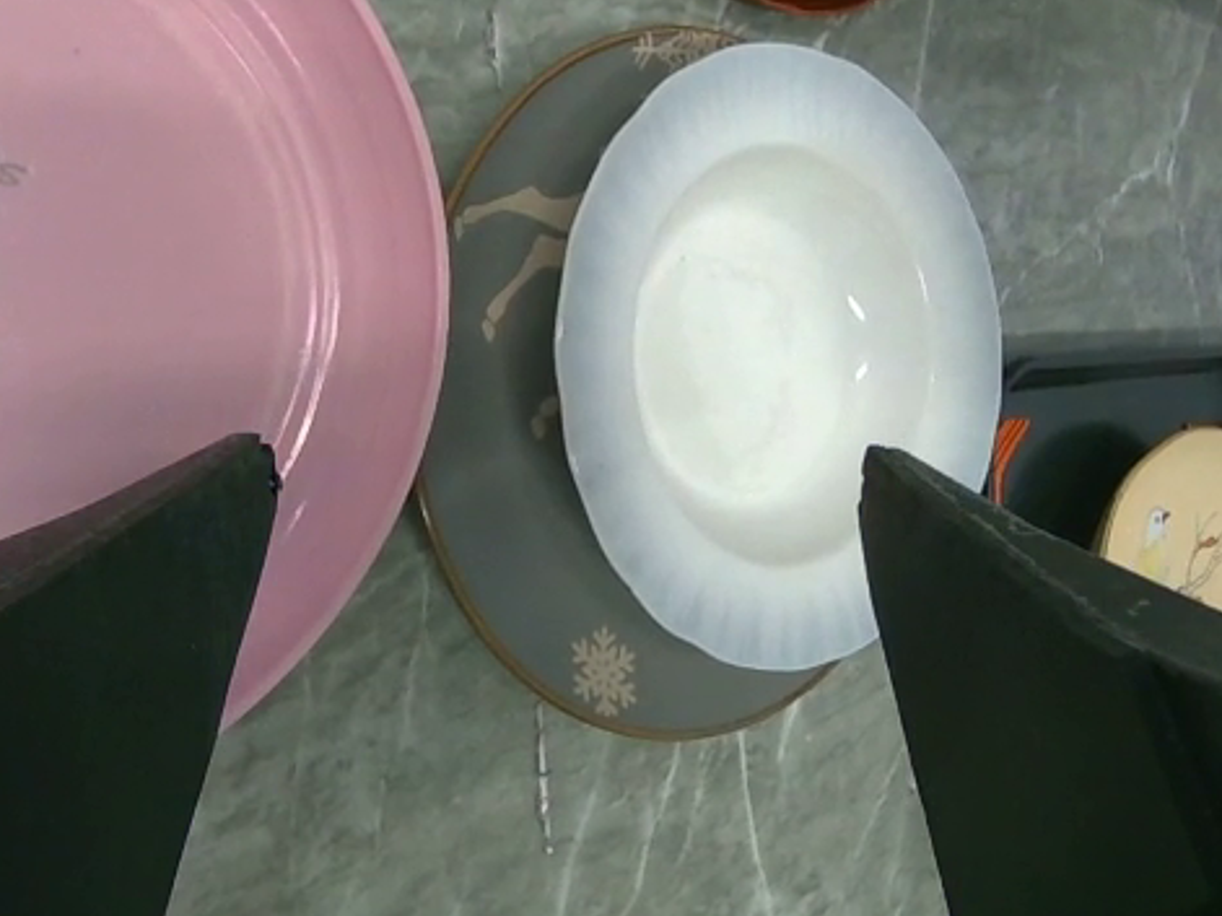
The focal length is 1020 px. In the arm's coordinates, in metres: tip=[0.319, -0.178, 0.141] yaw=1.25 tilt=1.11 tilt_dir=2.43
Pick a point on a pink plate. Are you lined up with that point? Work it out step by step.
Pink plate: pixel (110, 208)
Going straight down, the gripper lands at: (333, 455)
Offset right in the picture ≈ -0.046 m
Offset up in the picture ≈ 0.049 m
Picture right, in the arm's axes = (cos(yaw), sin(yaw)) = (cos(1.25), sin(1.25)) = (0.315, 0.949)
Picture up, in the arm's axes = (-sin(yaw), cos(yaw)) = (-0.949, 0.315)
Move = offset right × picture right + offset up × picture up = -0.046 × (0.315, 0.949) + 0.049 × (-0.949, 0.315) = (-0.061, -0.028) m
New position = tip + move = (0.319, -0.178) + (-0.061, -0.028) = (0.258, -0.206) m
Distance to move = √((-0.061)² + (-0.028)²) = 0.067 m
Lined up (within 0.02 m)? 0.067 ≥ 0.02, so no
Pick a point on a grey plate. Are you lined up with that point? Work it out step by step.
Grey plate: pixel (543, 598)
Going straight down, the gripper lands at: (333, 455)
Offset right in the picture ≈ 0.074 m
Offset up in the picture ≈ -0.040 m
Picture right, in the arm's axes = (cos(yaw), sin(yaw)) = (cos(1.25), sin(1.25)) = (0.315, 0.949)
Picture up, in the arm's axes = (-sin(yaw), cos(yaw)) = (-0.949, 0.315)
Move = offset right × picture right + offset up × picture up = 0.074 × (0.315, 0.949) + (-0.040) × (-0.949, 0.315) = (0.061, 0.058) m
New position = tip + move = (0.319, -0.178) + (0.061, 0.058) = (0.380, -0.120) m
Distance to move = √(0.061² + 0.058²) = 0.084 m
Lined up (within 0.02 m)? 0.084 ≥ 0.02, so no
